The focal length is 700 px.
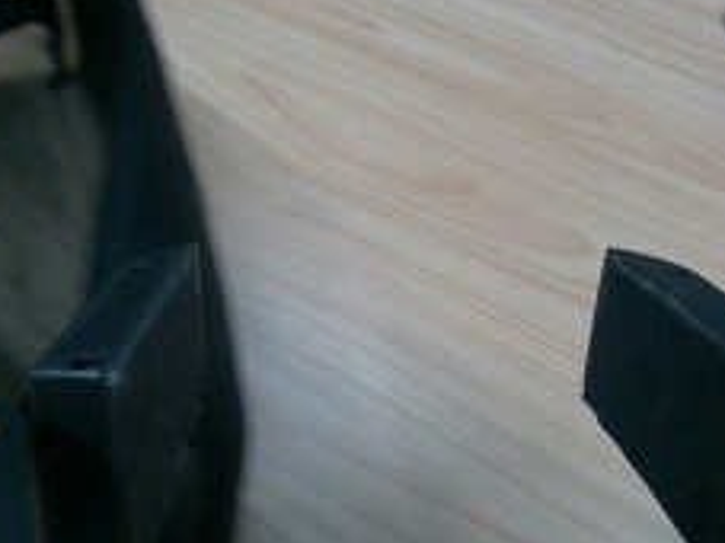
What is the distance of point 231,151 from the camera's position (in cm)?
23.7

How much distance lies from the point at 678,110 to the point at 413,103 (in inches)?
3.95

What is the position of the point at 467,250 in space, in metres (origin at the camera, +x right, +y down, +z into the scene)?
(0.032, -0.006, 0.217)

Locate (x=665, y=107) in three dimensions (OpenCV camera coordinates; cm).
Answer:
(11.5, -6.2, 26.8)

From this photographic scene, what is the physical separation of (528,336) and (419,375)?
0.034 metres

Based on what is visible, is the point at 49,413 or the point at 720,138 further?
the point at 720,138

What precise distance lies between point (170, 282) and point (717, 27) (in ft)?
0.980

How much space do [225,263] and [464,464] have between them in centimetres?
9.0

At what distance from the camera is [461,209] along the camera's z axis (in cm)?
22.8

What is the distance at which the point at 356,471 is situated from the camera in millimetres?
171

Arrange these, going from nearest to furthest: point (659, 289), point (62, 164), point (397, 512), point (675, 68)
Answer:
point (659, 289), point (397, 512), point (62, 164), point (675, 68)

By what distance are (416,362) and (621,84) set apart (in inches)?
6.08

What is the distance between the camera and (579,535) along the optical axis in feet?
0.544

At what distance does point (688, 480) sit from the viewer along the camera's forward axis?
0.263ft

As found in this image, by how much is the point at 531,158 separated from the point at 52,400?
0.675 feet

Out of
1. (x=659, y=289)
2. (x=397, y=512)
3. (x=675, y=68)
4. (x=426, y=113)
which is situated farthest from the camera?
(x=675, y=68)

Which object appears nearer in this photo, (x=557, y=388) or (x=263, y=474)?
(x=263, y=474)

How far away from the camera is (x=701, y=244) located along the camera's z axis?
0.226 meters

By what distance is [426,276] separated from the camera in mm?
210

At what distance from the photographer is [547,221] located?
0.227m

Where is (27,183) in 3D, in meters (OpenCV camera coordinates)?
(-0.109, -0.029, 0.220)

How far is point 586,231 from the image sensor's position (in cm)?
22.6

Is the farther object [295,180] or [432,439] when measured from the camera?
[295,180]
